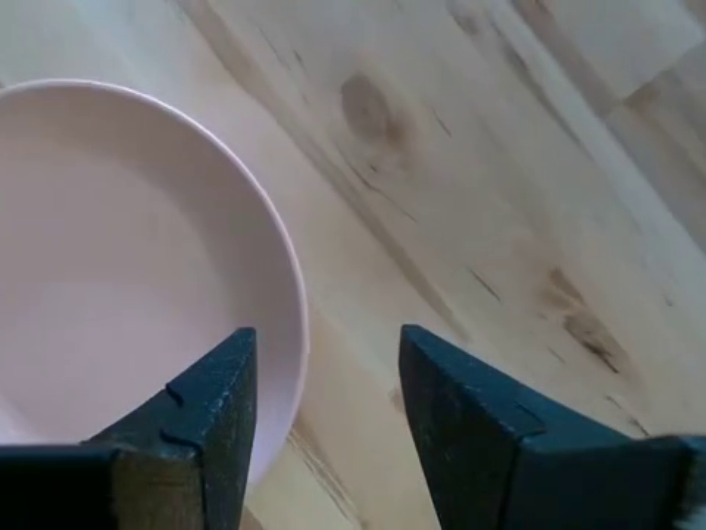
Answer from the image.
> Align with the pink plate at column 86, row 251: left or right?
left
> How far ahead of the fingertips, along the gripper's axis, is the pink plate?
0.109 m
